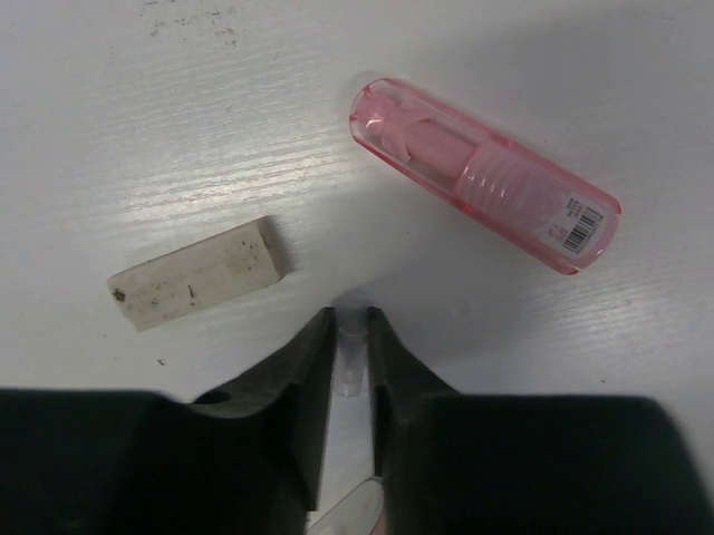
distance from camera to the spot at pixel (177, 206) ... 0.143m
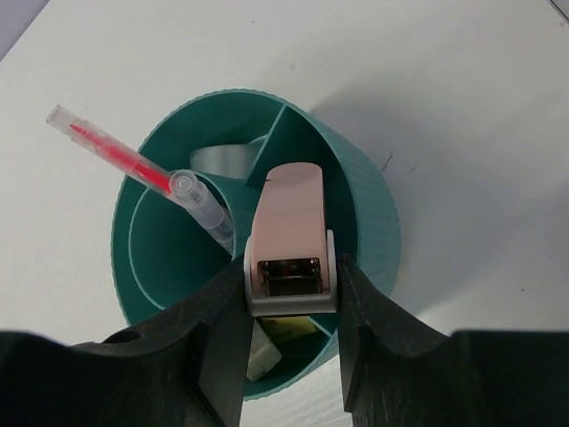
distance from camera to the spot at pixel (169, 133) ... 0.229m
